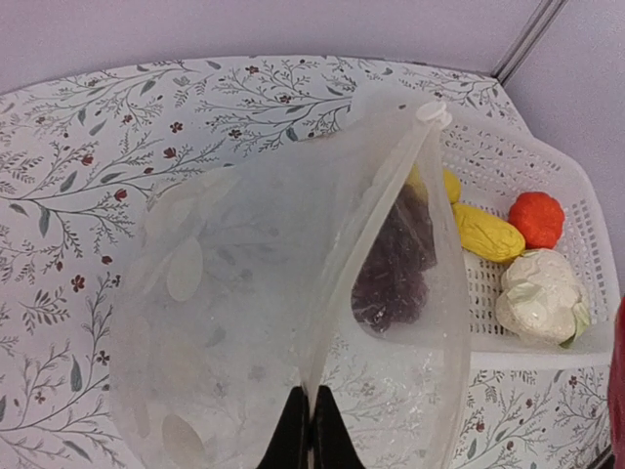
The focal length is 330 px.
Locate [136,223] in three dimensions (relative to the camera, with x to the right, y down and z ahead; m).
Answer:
(-0.178, -0.007, 0.311)

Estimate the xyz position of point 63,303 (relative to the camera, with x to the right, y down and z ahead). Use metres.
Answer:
(-0.242, 0.072, 0.261)

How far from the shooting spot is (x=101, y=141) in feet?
1.121

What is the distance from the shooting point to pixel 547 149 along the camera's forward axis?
33.4 cm

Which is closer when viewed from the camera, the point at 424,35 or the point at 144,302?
the point at 144,302

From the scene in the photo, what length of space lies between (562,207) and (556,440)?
31.2 centimetres

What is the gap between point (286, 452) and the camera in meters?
0.061

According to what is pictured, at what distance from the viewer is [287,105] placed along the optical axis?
0.413 m

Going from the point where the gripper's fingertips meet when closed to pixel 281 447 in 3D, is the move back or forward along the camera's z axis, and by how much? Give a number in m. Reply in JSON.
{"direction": "back", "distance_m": 0.031}

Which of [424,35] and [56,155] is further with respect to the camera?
[424,35]

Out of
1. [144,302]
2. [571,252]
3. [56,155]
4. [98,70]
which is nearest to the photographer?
[144,302]

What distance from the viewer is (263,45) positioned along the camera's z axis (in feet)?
1.481

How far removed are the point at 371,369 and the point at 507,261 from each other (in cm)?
20.4

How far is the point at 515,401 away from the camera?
0.302 metres

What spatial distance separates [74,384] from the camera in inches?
9.18

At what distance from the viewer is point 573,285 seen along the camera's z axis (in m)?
0.282

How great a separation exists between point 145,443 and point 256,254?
0.684 ft

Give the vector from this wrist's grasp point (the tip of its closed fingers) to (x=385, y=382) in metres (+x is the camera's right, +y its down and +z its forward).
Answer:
(0.071, 0.093, 0.196)

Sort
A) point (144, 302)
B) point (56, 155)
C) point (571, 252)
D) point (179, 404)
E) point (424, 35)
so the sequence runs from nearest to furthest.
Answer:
point (179, 404)
point (144, 302)
point (56, 155)
point (571, 252)
point (424, 35)

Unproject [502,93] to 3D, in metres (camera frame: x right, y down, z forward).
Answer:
(0.383, -0.272, 0.549)

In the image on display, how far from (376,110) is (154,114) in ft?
0.882

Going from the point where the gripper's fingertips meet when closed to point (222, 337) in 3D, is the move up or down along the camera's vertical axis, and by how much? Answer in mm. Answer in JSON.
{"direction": "down", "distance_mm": 42}

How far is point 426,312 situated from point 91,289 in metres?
0.316

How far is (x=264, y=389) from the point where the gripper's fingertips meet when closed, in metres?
0.191

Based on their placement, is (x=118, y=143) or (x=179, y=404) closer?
(x=179, y=404)

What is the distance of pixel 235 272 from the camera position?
0.300 m

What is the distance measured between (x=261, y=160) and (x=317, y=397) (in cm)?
30.6
